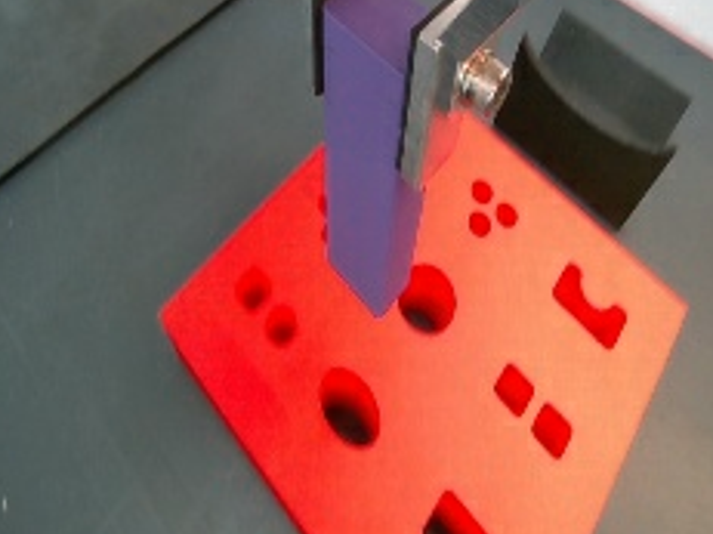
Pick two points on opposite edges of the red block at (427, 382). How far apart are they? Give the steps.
Physical size ≈ 22.7 cm
Edge pixels: (297, 522), (584, 215)
Size in pixels = sqrt((584 - 297)^2 + (522 - 215)^2) = 420 px
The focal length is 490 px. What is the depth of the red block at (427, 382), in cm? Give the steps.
Distance from the camera = focal length * physical size / size in pixels = 490 * 22.7 / 420 = 26.5 cm
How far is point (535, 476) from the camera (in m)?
0.248
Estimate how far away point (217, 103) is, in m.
0.409
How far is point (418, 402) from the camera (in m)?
0.261
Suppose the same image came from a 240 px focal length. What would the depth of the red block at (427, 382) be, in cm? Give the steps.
Distance from the camera = focal length * physical size / size in pixels = 240 * 22.7 / 420 = 13.0 cm
